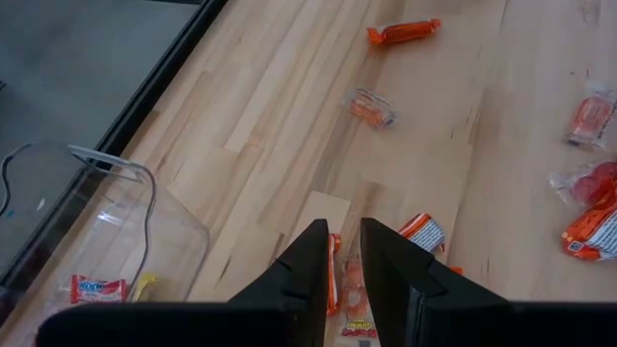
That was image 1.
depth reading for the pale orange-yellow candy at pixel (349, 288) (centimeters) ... 26.5
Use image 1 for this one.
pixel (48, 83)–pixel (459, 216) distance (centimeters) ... 243.7
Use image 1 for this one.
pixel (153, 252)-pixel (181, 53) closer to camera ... pixel (153, 252)
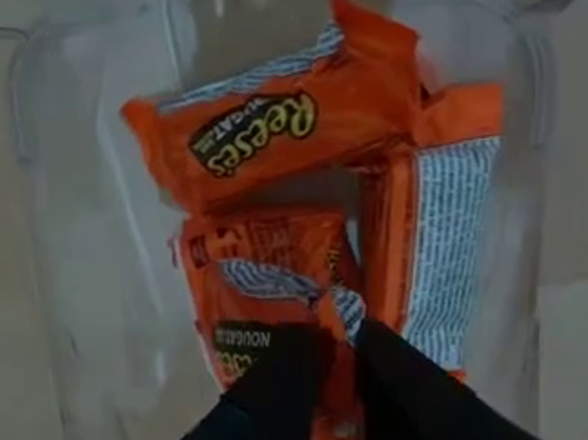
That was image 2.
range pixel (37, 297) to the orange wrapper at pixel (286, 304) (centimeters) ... 9.2
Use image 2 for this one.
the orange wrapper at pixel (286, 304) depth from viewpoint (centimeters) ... 13.4
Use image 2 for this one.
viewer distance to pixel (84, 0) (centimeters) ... 15.5
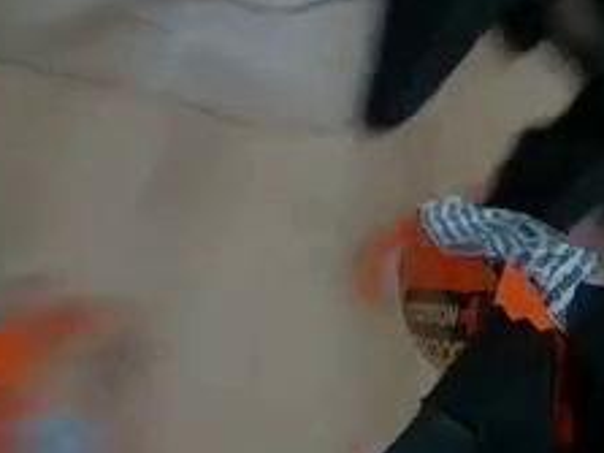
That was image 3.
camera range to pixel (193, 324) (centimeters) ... 40.5
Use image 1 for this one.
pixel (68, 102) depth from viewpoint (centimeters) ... 180.5
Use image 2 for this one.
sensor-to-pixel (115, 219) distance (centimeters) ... 17.2
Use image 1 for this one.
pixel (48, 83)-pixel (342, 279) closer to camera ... pixel (342, 279)
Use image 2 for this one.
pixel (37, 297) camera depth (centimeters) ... 18.1
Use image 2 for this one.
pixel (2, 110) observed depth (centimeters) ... 16.4
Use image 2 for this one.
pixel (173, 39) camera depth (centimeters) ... 15.6
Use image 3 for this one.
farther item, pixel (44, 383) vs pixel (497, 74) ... pixel (497, 74)
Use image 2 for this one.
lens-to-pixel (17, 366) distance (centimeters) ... 18.8
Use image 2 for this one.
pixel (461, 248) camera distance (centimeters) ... 14.6
